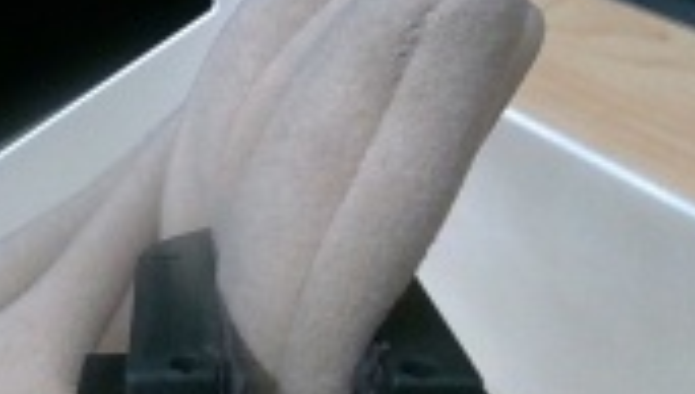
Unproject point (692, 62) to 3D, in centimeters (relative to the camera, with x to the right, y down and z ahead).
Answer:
(15.0, -5.8, 43.4)

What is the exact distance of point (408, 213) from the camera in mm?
89

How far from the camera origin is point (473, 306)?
0.970ft

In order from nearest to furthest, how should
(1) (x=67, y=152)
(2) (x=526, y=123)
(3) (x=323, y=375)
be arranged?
1. (3) (x=323, y=375)
2. (2) (x=526, y=123)
3. (1) (x=67, y=152)

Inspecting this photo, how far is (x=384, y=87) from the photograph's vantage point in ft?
0.30

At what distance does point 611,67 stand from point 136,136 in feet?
0.81

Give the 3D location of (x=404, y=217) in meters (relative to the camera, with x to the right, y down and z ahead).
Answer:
(0.005, 0.002, 0.089)

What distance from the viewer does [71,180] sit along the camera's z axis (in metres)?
0.28

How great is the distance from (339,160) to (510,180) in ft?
0.49

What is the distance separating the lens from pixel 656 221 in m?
0.20

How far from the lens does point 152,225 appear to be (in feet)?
0.44

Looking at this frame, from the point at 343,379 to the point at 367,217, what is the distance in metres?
0.02

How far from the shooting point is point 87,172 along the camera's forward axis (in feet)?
0.92

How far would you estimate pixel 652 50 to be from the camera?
444mm

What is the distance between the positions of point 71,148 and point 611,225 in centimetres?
15.8

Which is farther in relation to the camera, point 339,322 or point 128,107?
point 128,107
